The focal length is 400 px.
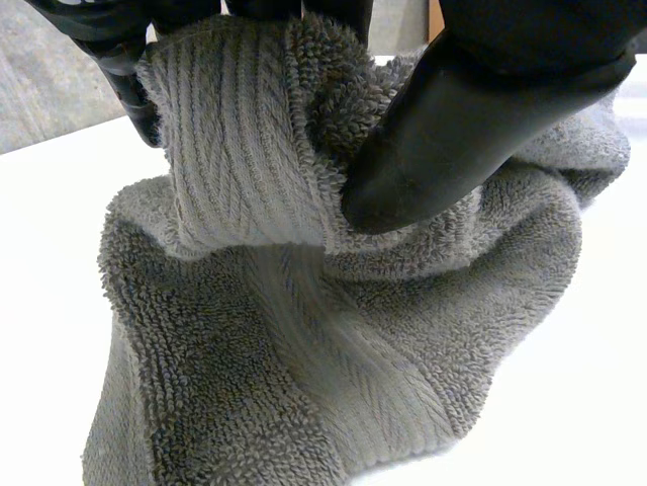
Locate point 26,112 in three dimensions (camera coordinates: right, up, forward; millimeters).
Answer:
(-451, 202, 596)

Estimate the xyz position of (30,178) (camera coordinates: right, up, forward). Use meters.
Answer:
(-0.386, 0.089, 0.517)

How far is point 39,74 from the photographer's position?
1.953 feet

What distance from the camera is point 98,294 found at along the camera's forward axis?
0.359 m

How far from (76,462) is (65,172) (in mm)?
415

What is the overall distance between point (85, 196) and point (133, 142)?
0.164 m

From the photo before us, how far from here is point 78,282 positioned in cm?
36.8

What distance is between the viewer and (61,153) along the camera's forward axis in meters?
0.581

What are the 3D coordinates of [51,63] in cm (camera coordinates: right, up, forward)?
(-41.8, 28.0, 60.1)

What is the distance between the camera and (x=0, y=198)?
0.474 meters

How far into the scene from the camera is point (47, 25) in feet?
1.924

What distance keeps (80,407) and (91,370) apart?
3.1 cm

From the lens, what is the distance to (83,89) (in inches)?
25.29

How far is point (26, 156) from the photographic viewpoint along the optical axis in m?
0.570

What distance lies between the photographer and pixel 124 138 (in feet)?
2.059
